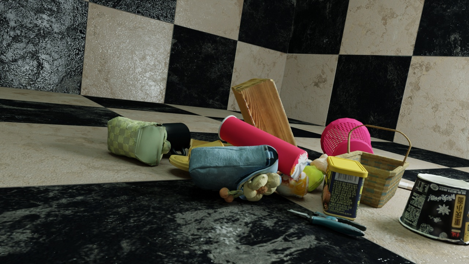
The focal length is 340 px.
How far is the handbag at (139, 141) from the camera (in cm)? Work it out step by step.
Endpoints: (107, 135), (171, 146)
Physical size ≈ 17.6 cm
Size in the image = √((171 - 107)² + (146 - 135)²) = 65 px
Distance from the camera = focal length × physical size / size in the image = 340 × 17.6 / 65 = 92.1 cm
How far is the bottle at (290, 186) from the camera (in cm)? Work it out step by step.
Endpoints: (276, 187), (308, 187)
Physical size ≈ 7.4 cm
Size in the image = 308 - 276 = 32 px
Distance from the camera = focal length × physical size / size in the image = 340 × 7.4 / 32 = 78.6 cm
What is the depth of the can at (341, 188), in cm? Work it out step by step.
Endpoints: (349, 159), (336, 216)
Physical size ≈ 13.1 cm
Size in the image = √((349 - 336)² + (216 - 159)²) = 58 px
Distance from the camera = focal length × physical size / size in the image = 340 × 13.1 / 58 = 76.8 cm
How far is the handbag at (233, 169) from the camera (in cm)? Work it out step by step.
Endpoints: (188, 171), (277, 169)
Physical size ≈ 18.7 cm
Size in the image = √((277 - 188)² + (171 - 169)²) = 89 px
Distance from the camera = focal length × physical size / size in the image = 340 × 18.7 / 89 = 71.4 cm
